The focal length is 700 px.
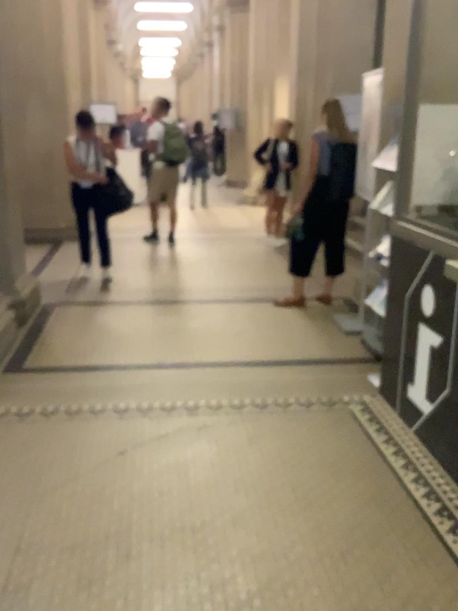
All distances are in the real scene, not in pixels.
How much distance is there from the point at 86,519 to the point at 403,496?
1.28 metres

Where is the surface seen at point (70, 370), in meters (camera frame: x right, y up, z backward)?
(-0.98, -0.40, -4.31)

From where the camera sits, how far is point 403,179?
450cm

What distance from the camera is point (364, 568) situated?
239cm

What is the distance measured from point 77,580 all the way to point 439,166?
266cm

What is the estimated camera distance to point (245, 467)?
10.2 ft

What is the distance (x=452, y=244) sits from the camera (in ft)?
9.85

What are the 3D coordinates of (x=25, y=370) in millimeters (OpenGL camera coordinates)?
(-1251, -399, -4296)

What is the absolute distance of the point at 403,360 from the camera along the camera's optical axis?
373cm

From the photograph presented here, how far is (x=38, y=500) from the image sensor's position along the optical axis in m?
2.80

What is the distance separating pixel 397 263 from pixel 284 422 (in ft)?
3.41

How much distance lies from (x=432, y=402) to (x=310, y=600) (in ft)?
4.35

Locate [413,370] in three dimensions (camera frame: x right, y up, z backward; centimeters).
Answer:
(92, -33, -351)

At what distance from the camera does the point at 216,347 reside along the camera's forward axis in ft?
15.6

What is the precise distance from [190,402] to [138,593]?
5.39 feet

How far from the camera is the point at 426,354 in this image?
332cm

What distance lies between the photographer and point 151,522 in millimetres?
2652
